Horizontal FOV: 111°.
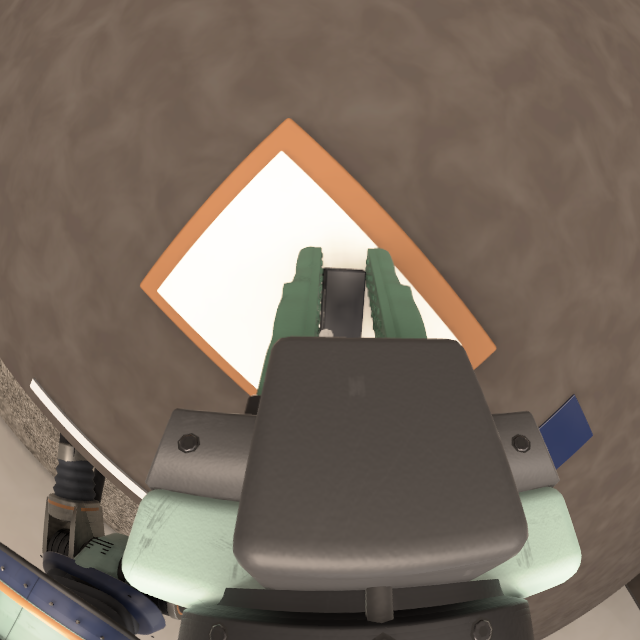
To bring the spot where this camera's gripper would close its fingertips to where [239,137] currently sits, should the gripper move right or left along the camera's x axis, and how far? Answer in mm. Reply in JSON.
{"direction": "left", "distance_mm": 66}

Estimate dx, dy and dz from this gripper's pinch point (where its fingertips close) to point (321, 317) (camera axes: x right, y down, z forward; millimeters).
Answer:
(-11, 28, 9)

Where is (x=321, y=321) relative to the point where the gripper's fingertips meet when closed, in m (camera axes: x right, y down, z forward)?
(-0.011, 0.030, 0.009)

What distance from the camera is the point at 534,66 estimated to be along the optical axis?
0.165 metres

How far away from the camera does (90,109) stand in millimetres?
185

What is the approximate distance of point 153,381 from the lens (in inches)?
9.66

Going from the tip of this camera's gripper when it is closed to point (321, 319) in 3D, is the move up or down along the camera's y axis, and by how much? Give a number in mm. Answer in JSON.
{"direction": "down", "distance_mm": 29}

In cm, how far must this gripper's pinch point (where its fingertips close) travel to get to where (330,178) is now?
6.7

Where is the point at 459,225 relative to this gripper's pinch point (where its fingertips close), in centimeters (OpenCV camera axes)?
(8.2, -3.5, 3.9)

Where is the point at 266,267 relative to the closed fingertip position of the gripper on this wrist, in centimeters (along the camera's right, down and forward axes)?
(-4.7, -0.5, 4.5)

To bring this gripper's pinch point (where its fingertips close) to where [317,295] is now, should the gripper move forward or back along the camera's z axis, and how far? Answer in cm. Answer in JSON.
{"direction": "back", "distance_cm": 4.2}

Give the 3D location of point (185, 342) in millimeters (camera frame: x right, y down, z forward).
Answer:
(-101, 17, 235)

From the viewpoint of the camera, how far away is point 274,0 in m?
0.162

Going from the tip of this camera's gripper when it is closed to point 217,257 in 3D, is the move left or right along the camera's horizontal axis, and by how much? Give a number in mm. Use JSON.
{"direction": "left", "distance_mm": 80}

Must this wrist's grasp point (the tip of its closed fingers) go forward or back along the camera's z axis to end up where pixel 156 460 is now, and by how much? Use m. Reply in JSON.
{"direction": "back", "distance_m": 0.111}

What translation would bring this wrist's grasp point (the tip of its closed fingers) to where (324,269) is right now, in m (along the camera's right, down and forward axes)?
(-0.010, 0.004, 0.002)

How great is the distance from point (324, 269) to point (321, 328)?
3.1 centimetres

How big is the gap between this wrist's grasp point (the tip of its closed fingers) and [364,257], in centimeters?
4.5
